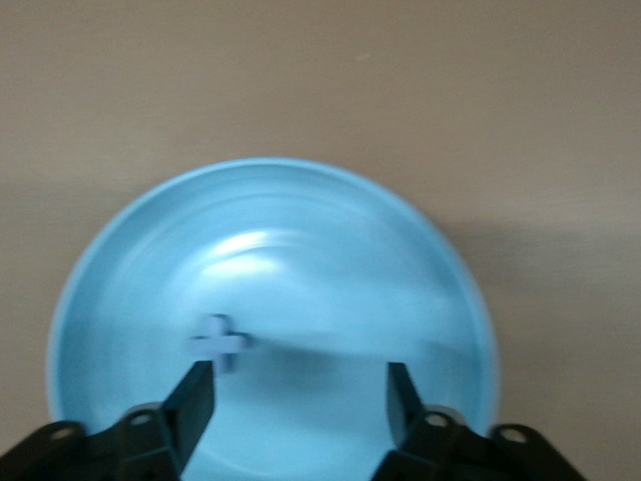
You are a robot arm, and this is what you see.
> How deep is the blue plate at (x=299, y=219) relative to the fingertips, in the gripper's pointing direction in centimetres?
2.9
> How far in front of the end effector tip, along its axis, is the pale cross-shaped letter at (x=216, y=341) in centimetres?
2.5
